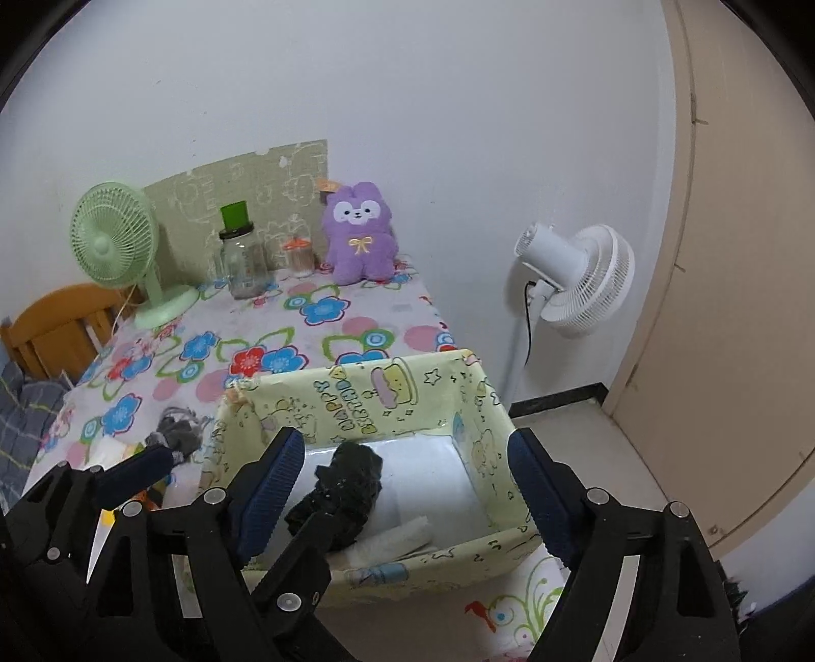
In this picture, how far from the camera is the purple plush? No need to be exact.

Approximately 56 centimeters.

I'd like to know the width of the purple plush. No need to be exact.

It's about 13 centimeters across.

